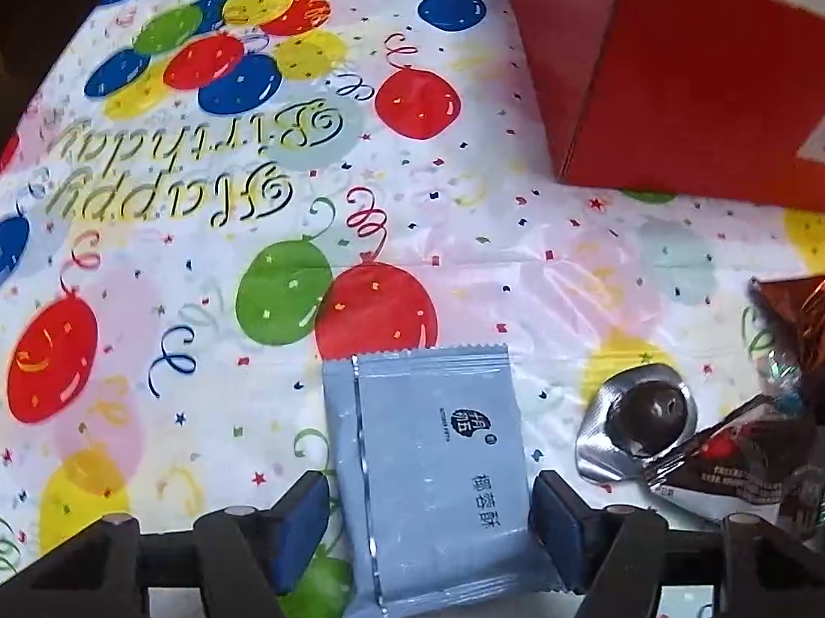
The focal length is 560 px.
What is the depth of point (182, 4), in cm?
28.4
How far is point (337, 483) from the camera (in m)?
0.165
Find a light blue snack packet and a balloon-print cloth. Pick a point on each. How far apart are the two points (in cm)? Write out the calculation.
Light blue snack packet: at (422, 426), depth ~ 15.7 cm
Balloon-print cloth: at (281, 156), depth ~ 22.4 cm
Difference across the image ~ 12.1 cm
Depth difference = 22.4 - 15.7 = 6.7 cm
Total distance = sqrt(difference across the image**2 + depth difference**2) = sqrt(12.1**2 + 6.7**2) = 13.8 cm
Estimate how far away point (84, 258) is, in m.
0.199
